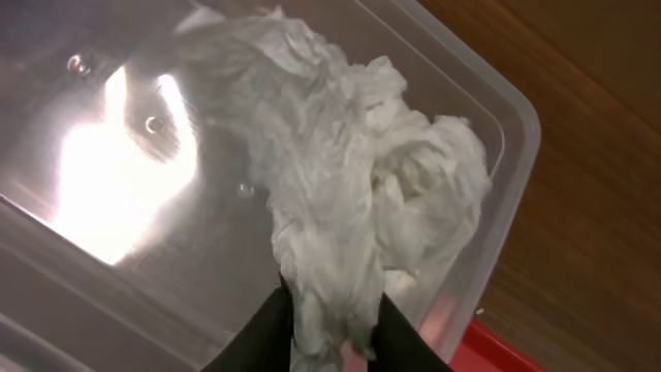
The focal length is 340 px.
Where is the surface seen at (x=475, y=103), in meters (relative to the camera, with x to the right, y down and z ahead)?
(0.121, -0.070, 0.281)

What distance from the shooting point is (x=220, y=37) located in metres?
0.23

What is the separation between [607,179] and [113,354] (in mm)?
403

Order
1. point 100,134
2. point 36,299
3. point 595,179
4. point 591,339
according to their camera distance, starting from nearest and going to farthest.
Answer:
point 36,299, point 100,134, point 591,339, point 595,179

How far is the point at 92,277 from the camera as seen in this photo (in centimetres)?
18.4

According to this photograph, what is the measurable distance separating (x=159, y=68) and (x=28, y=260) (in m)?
0.13

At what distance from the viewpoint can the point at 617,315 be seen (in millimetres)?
274

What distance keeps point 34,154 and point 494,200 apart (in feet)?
1.02

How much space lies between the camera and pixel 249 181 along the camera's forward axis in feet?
0.71

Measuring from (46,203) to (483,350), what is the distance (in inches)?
11.36

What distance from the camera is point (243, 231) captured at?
0.689 ft

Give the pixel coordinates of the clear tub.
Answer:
(496, 115)

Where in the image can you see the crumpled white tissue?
(351, 176)

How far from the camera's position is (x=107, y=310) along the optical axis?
0.18m

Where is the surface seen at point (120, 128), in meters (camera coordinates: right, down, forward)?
(-0.130, -0.036, 0.204)

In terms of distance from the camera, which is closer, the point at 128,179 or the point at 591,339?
the point at 128,179

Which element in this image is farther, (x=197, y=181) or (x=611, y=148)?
(x=611, y=148)

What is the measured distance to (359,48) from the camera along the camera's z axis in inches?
10.30

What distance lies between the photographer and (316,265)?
0.282ft
